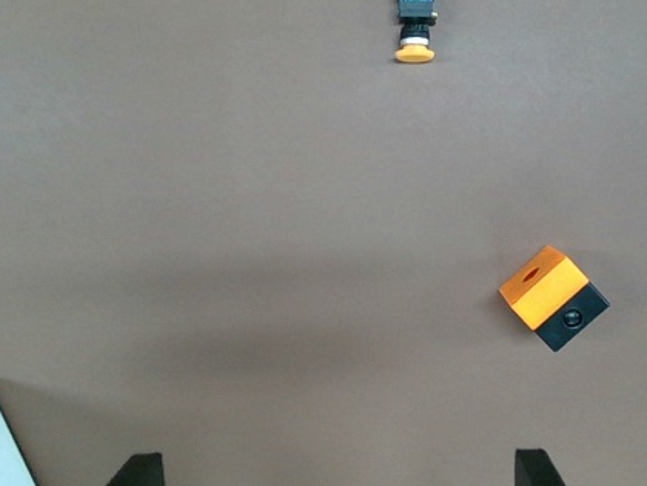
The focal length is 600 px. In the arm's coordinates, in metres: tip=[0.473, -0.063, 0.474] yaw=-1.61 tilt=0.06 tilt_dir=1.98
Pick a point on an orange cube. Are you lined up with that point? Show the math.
Orange cube: at (550, 293)
Spot straight below the gripper: (388, 237)
Offset right in the picture ≈ 0.156 m
Offset up in the picture ≈ -0.046 m
Picture right, in the arm's axes = (cos(yaw), sin(yaw)) = (cos(-1.61), sin(-1.61)) = (-0.039, -0.999)
Picture up, in the arm's axes = (-sin(yaw), cos(yaw)) = (0.999, -0.039)
Move = offset right × picture right + offset up × picture up = 0.156 × (-0.039, -0.999) + (-0.046) × (0.999, -0.039) = (-0.052, -0.154) m
Target = tip + move = (0.473, -0.063) + (-0.052, -0.154) = (0.421, -0.217) m
Distance to move = √((-0.052)² + (-0.154)²) = 0.163 m
Lined up (within 0.02 m)? 0.163 ≥ 0.02, so no
